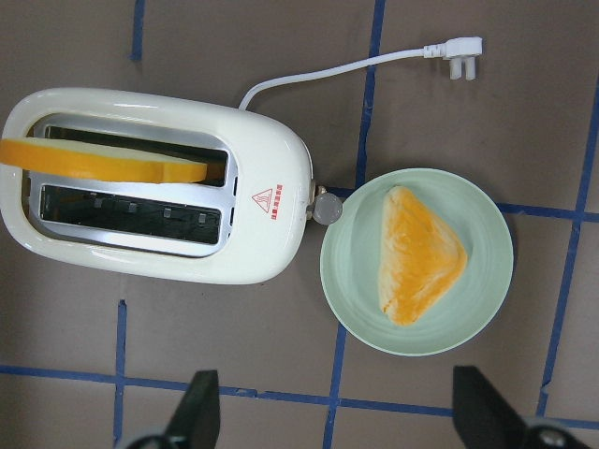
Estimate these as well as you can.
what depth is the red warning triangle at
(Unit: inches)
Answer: Looks like 12.0 in.
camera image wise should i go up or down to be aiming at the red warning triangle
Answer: Up, in the image.
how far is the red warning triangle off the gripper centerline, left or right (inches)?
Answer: It comes to 1.6 in left.
